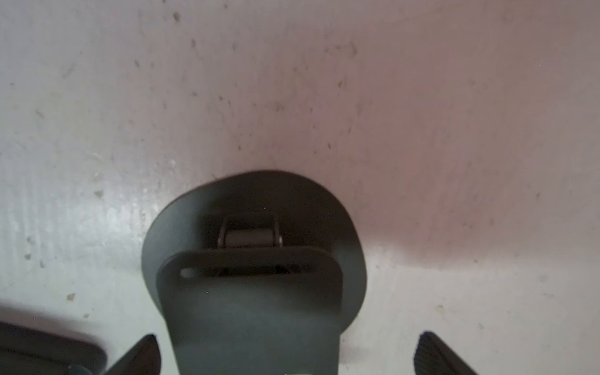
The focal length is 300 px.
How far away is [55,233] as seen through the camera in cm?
10.7

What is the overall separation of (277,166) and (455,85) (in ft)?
0.21

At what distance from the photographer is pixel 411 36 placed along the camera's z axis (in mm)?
93

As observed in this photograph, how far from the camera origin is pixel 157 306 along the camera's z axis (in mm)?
120

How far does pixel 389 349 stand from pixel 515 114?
0.11 meters

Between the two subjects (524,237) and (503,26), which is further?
(524,237)

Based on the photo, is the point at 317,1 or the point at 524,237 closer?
the point at 317,1

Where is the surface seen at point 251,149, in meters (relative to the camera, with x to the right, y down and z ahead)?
(-0.017, -0.012, 0.102)

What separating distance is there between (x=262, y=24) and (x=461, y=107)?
7.1cm

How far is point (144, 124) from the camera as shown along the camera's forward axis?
3.79 inches

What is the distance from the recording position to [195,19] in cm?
8.7

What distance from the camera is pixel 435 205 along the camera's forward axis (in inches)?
4.55

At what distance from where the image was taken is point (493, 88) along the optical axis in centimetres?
10.1

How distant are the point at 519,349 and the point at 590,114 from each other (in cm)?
10.5

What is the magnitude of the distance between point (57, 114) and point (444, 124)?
5.06 inches

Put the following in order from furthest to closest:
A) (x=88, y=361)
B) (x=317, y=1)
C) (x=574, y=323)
(x=574, y=323), (x=88, y=361), (x=317, y=1)

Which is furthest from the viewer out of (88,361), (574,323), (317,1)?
(574,323)

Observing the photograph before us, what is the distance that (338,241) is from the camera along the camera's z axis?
0.11 meters

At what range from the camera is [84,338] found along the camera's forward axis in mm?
125

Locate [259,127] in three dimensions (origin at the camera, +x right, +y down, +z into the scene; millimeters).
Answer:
(-14, -19, 100)

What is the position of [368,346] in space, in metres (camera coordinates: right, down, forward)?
(0.031, 0.068, 0.140)

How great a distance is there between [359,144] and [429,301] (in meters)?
0.08

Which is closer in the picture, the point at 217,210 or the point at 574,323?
the point at 217,210
